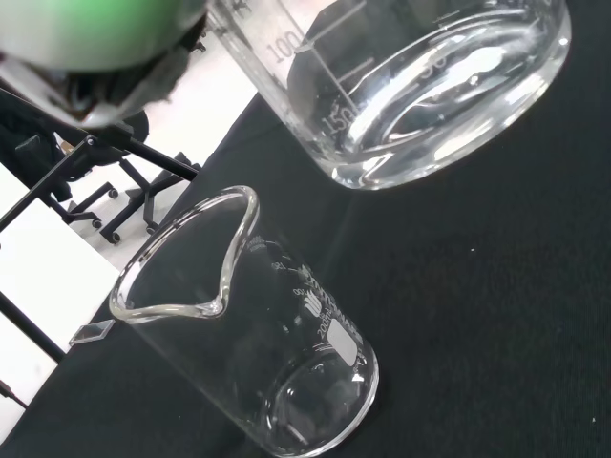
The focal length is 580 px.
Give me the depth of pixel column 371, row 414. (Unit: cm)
Its depth is about 23.7 cm.
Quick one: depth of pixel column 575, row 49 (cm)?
35.3 cm, roughly.
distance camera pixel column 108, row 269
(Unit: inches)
85.9 in.
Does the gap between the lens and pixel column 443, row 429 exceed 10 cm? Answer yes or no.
yes
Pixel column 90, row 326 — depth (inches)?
About 18.3 in.
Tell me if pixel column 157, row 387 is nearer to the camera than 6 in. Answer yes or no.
no
